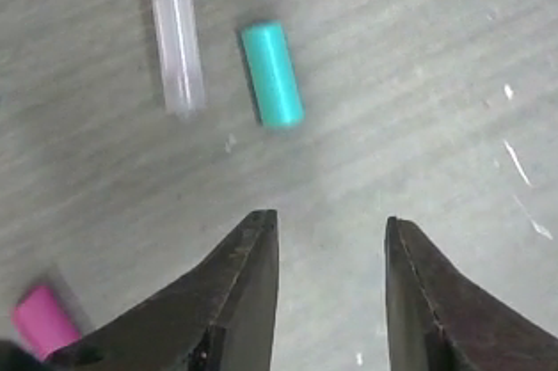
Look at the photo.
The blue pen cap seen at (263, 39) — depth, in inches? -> About 8.0 inches.
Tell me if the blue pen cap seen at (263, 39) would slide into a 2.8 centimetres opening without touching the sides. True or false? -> True
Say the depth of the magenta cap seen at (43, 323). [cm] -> It's 20.1 centimetres away.
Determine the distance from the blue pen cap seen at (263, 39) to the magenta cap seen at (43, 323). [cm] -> Just about 10.4 centimetres.
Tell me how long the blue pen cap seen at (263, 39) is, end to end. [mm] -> Around 31 millimetres, longest side.
